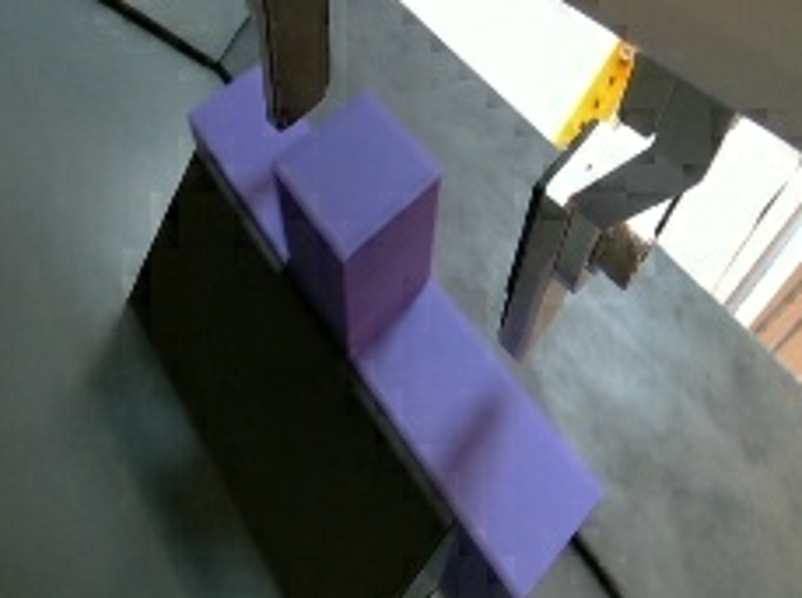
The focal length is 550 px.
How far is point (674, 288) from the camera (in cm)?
41.0
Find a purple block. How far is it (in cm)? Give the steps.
Location: (358, 194)
Edge pixels: (295, 274), (430, 162)
Size in pixels = √((430 - 295)² + (274 - 162)²) = 175 px
Physical size ≈ 4.4 cm
Depth = focal length × physical size / size in pixels = 550 × 4.4 / 175 = 13.8 cm
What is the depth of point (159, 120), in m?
0.330
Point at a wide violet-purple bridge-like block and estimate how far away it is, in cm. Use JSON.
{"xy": [355, 222], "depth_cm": 12.7}
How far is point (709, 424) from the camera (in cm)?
36.3
